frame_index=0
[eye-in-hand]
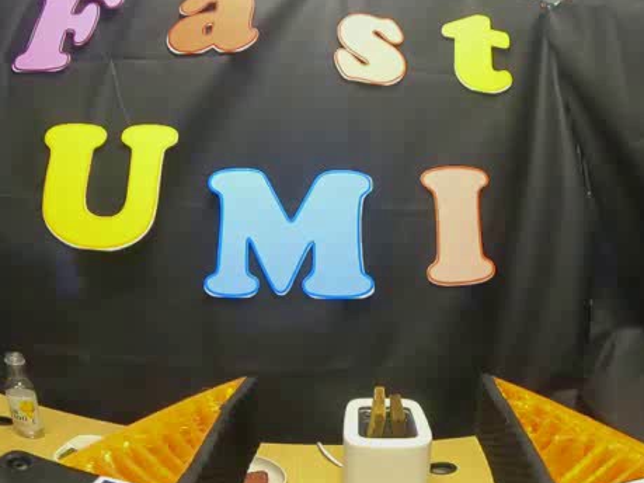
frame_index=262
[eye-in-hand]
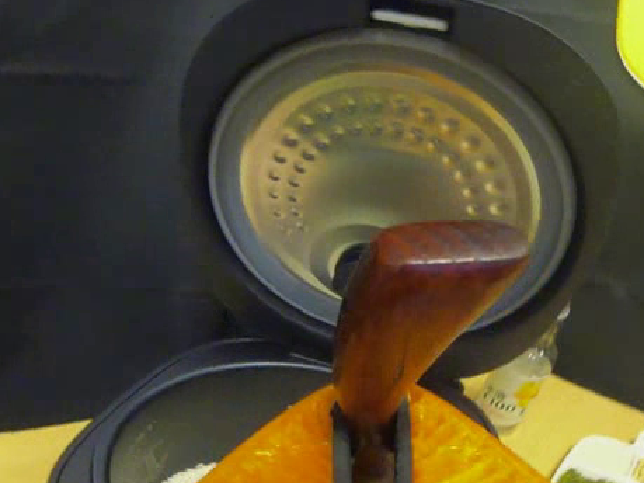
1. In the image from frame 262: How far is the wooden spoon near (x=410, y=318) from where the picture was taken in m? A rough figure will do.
The wooden spoon near (x=410, y=318) sits about 0.08 m away.
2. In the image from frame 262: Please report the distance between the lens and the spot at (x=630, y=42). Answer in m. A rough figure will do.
Roughly 0.44 m.
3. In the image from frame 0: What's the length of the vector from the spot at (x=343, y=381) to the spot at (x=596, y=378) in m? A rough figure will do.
My estimate is 0.63 m.
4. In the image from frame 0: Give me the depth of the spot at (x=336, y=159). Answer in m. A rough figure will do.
It's about 1.05 m away.
